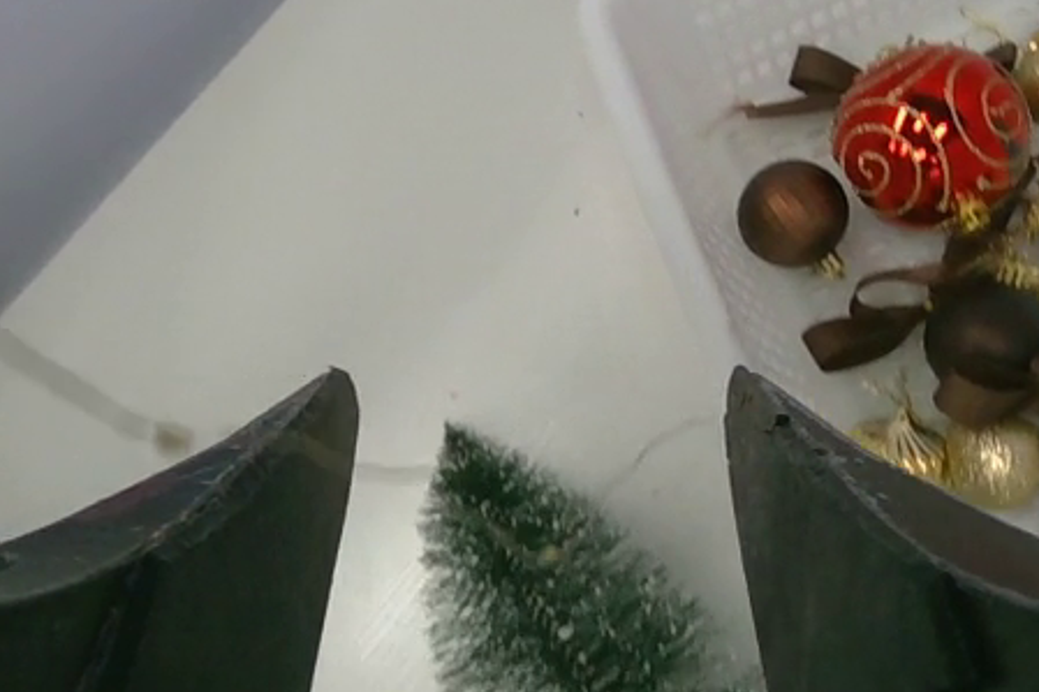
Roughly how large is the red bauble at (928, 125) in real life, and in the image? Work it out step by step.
Actual size ≈ 6.6 cm
Endpoints: (901, 51), (959, 207)
Size in the image = √((959 − 901)² + (207 − 51)²) = 166 px
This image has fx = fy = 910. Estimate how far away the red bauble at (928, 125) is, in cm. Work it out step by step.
Depth = focal length × actual size ÷ size in the image = 910 × 6.6 ÷ 166 = 36.2 cm
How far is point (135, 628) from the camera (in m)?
0.070
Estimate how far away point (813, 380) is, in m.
0.393
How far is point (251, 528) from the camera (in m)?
0.096
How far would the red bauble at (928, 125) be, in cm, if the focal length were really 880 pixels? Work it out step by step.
Depth = focal length × actual size ÷ size in the image = 880 × 6.6 ÷ 166 = 35.0 cm
